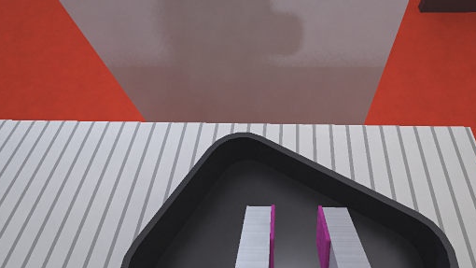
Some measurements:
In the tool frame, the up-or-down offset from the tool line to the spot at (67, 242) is 10.8 cm down.
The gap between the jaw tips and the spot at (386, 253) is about 17.6 cm.
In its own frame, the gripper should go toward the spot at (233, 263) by 5.2 cm left and 11.5 cm down.
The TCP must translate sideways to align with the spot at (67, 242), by 22.9 cm left.
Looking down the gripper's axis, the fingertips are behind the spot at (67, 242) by 12.3 cm.
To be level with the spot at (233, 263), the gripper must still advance 10.1 cm.
